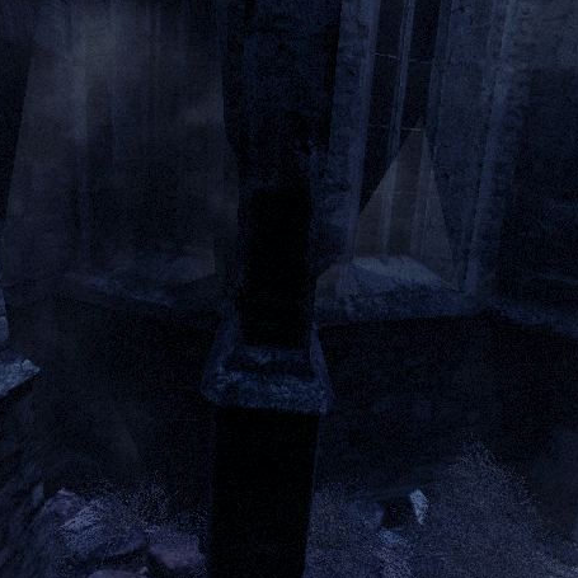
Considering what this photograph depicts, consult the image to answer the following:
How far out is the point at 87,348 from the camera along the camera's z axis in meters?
4.15

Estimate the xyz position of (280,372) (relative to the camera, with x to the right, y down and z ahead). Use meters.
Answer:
(-0.07, 0.50, 2.52)

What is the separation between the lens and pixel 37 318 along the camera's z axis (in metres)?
3.98

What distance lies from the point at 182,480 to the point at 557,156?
4.74 m

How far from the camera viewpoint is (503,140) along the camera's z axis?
402cm

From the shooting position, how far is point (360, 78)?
3.41m

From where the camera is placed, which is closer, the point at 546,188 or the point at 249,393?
the point at 249,393

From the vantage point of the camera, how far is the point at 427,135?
13.9 ft

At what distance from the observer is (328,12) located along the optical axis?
2033 millimetres

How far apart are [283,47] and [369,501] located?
4.25 meters

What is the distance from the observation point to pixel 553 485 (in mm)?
4299

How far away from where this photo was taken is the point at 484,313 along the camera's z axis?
4.43m

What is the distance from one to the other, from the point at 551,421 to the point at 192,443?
3444 millimetres

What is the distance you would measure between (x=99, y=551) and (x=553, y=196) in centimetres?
529

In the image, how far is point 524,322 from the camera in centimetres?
419

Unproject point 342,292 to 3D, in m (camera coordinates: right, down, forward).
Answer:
(0.50, 0.02, 4.03)

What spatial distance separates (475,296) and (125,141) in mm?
4069

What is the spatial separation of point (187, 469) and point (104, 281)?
211 cm

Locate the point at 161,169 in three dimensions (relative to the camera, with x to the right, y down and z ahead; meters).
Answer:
(-1.41, -1.33, 4.30)

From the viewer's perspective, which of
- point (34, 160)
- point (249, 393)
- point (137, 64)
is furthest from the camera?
point (137, 64)

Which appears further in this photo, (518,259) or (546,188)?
(518,259)

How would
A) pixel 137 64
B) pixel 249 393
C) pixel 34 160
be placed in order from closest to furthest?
pixel 249 393 → pixel 34 160 → pixel 137 64

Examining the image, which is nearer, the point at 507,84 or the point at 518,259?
the point at 507,84
